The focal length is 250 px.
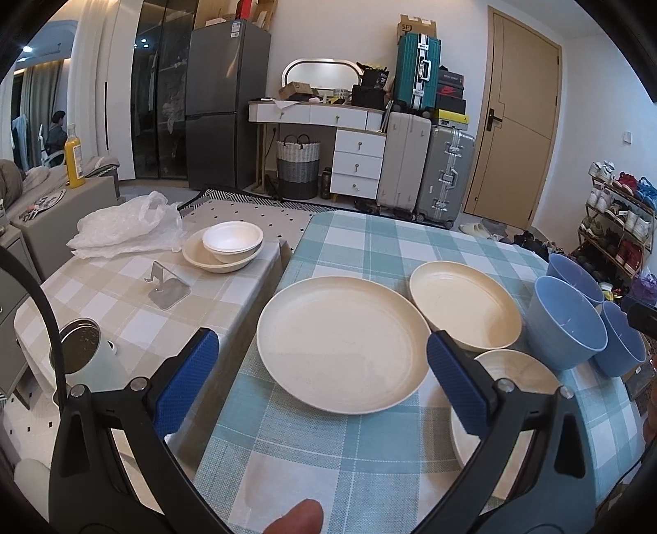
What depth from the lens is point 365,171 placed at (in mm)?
2089

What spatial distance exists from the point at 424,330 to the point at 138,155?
3648 millimetres

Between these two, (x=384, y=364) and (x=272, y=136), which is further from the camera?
(x=272, y=136)

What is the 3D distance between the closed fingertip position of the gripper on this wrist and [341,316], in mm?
261

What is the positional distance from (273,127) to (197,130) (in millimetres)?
791

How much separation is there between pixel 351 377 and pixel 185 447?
326 millimetres

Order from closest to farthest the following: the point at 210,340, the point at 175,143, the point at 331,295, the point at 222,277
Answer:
the point at 210,340 < the point at 331,295 < the point at 222,277 < the point at 175,143

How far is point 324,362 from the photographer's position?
12.44 inches

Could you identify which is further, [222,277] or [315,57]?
[315,57]

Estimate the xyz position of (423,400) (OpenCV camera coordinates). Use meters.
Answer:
(0.130, 0.186, 0.271)

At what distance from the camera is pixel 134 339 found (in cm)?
38.8

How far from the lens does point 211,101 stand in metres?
1.896

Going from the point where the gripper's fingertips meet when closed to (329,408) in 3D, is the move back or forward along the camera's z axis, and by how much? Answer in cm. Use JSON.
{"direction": "forward", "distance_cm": 12.3}

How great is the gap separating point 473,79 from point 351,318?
2873 mm

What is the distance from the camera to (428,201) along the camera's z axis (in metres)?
2.088

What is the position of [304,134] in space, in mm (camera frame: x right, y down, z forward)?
(-185, -1218, 2287)

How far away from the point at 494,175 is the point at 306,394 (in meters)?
3.107

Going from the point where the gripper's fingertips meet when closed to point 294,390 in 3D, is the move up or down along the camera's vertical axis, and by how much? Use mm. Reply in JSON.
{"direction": "down", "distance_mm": 125}

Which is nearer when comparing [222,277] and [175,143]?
[222,277]

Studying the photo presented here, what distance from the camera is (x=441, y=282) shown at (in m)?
0.477

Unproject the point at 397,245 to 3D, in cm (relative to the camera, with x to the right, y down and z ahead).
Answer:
(18.6, -2.9, 61.5)

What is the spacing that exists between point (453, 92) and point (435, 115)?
1.067 feet

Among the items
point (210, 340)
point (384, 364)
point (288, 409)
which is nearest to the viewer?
point (210, 340)

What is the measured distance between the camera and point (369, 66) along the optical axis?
5.617 ft

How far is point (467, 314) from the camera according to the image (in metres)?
0.406

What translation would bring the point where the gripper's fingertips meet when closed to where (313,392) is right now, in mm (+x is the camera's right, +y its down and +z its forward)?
(-11, 129, 144)

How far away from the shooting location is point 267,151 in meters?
2.501
